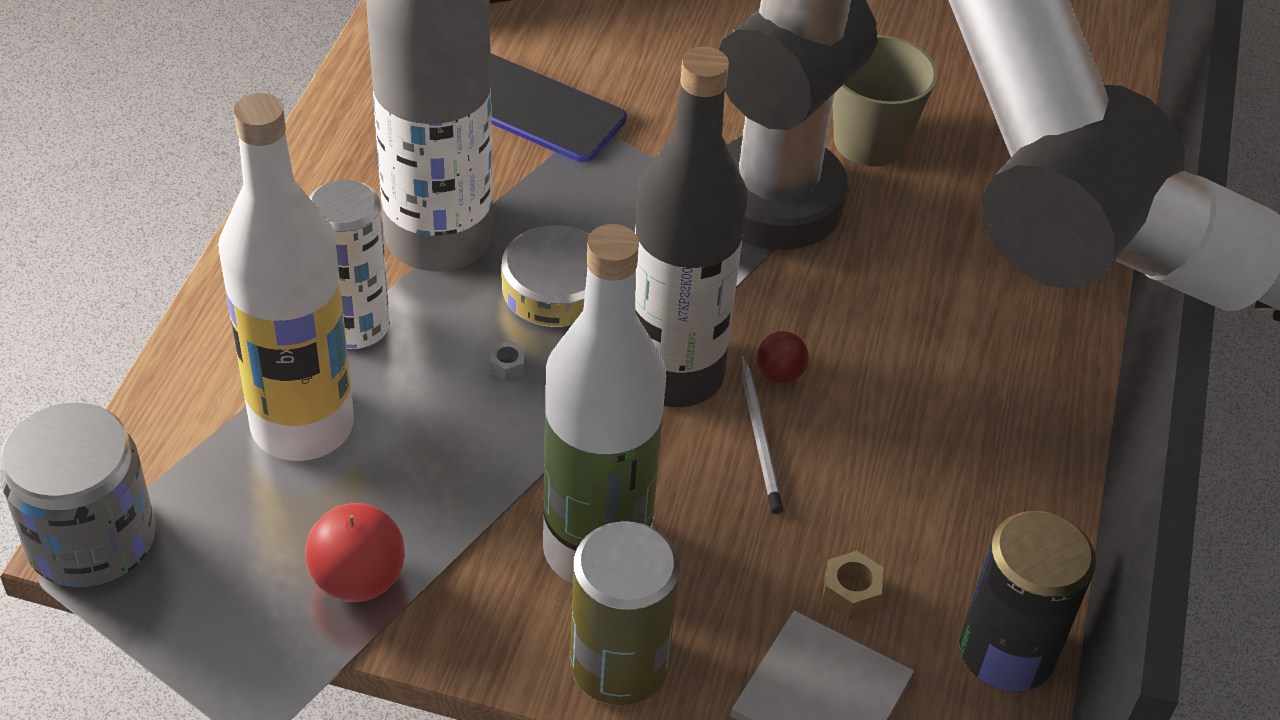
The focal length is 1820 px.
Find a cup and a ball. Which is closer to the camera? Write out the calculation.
Cup: at (877, 121), depth ≈ 151.3 cm
Ball: at (782, 357), depth ≈ 136.6 cm
Comparison: 136.6 < 151.3
Closer: ball
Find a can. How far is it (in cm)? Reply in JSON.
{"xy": [546, 275], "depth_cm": 140.6}
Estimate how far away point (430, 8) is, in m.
1.270
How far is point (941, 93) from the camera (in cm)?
163.3
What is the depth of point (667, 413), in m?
1.370
